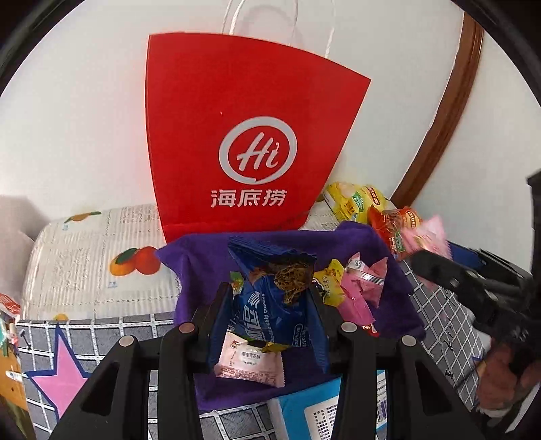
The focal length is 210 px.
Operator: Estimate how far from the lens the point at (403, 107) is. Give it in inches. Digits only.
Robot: 14
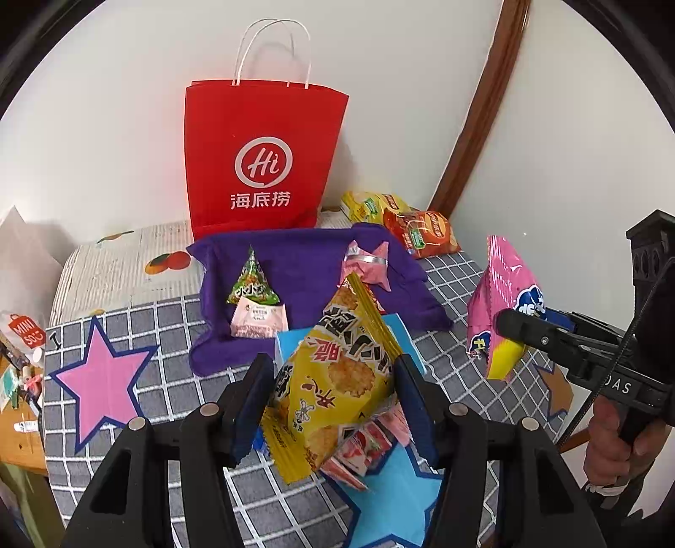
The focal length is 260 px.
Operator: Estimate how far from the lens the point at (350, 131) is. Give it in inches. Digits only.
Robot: 18
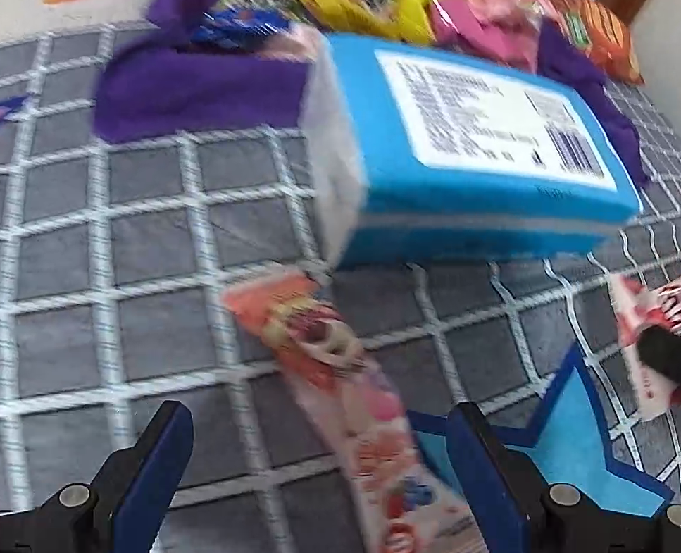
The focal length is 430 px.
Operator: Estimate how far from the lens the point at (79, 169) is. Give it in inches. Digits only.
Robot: 7
